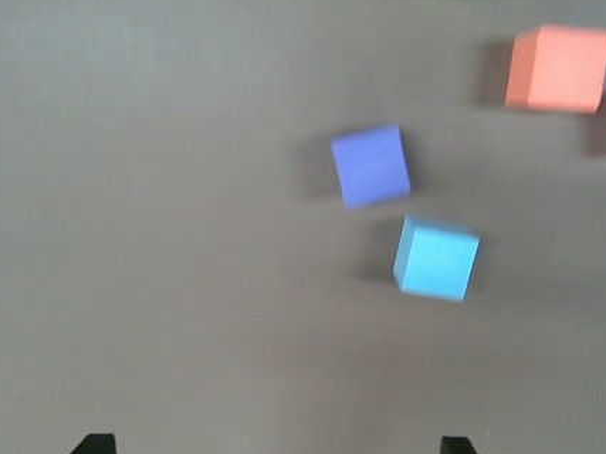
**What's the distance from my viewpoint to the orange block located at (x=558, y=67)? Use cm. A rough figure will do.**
47 cm.

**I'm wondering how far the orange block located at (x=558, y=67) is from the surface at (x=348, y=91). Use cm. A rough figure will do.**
18 cm.

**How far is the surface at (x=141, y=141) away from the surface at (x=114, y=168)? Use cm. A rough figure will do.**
4 cm.

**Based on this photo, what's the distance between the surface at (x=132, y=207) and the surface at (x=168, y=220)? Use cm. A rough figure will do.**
4 cm.

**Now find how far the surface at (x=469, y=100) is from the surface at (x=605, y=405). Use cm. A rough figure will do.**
37 cm.

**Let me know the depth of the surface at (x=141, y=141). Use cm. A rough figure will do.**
55 cm.

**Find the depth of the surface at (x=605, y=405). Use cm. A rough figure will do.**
60 cm.

